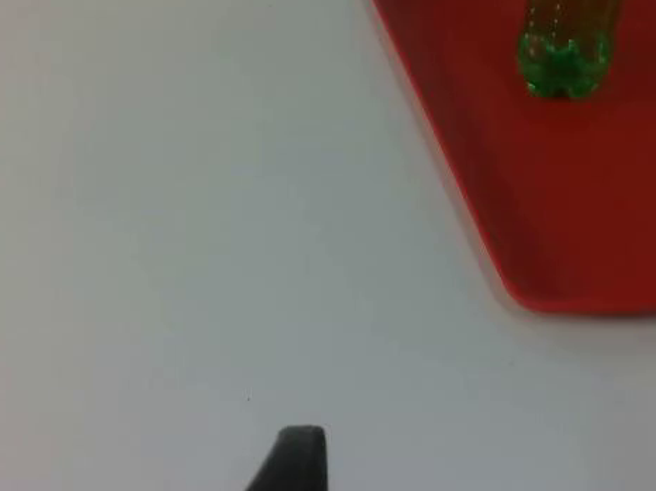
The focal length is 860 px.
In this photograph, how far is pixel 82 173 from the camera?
0.561 metres

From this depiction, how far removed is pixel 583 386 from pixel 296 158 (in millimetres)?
232

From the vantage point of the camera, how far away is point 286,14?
66.4 cm

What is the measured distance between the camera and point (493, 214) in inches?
20.32

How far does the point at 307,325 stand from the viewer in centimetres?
47.5

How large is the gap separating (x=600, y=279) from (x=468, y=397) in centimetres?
11.0

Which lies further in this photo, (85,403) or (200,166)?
(200,166)

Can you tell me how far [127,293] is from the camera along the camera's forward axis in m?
0.496

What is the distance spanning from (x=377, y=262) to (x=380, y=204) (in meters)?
0.046

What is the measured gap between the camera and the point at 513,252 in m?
0.495

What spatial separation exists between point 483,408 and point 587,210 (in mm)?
154

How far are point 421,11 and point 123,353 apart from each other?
0.352m

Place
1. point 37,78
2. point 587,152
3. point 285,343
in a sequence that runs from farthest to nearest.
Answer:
point 37,78 → point 587,152 → point 285,343

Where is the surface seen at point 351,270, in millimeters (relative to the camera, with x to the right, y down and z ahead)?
(13, 15, 498)

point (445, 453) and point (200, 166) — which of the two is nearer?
point (445, 453)

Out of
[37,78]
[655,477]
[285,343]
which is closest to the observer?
[655,477]

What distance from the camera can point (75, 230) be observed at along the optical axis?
529 millimetres

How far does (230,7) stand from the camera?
0.674 m

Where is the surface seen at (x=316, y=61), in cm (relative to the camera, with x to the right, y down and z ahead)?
(-0.9, -13.3, 62.5)

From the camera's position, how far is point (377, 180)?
21.41 inches

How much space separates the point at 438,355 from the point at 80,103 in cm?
31.7

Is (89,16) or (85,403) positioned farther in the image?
(89,16)

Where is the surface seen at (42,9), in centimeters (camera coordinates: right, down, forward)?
(-22.2, -18.4, 68.4)
